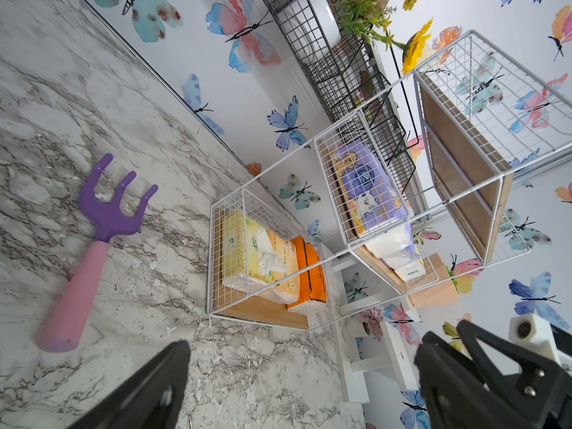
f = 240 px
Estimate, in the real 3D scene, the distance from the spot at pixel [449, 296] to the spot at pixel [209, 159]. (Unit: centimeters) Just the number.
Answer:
70.3
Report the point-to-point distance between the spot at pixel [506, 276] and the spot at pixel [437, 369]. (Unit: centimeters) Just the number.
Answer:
84.6
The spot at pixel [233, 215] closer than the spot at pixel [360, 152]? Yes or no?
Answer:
no
